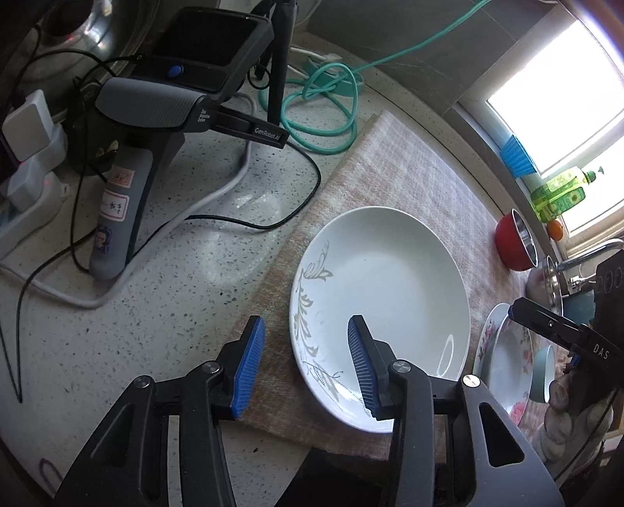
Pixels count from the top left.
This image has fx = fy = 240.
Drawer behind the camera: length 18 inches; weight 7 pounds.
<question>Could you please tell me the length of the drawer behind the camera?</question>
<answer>18 inches.</answer>
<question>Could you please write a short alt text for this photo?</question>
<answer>A black gripper with blue pads reaches toward a white plate lying on a beige cloth on a speckled countertop.</answer>
<question>Which sits closer to the camera, the surface at (482, 110) or the surface at (233, 208), in this frame? Use a full sentence.</question>
<answer>From the camera's viewpoint, the closer of the surface at (482, 110) and the surface at (233, 208) is the surface at (233, 208).</answer>
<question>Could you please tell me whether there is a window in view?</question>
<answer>Yes, there is a bright window at the upper right.</answer>
<question>Can you measure the teal hose located at (323, 105) to the checked cloth located at (413, 183)? Use a full sentence.</question>
<answer>distance from the teal hose located at (323, 105) to the checked cloth located at (413, 183) is roughly 0.18 meters</answer>
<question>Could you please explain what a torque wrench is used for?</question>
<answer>A torque wrench is used to tighten a bolt or nut to a specific torque.</answer>
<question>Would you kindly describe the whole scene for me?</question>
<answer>This is a speckled kitchen countertop seen at a tilt, with a white plate on a beige cloth and black gripper jaws in the foreground. A grey handheld device, cables and a coiled teal cord are on the left and at the top. Bowls, a bottle of green liquid and a bright window are on the right.</answer>
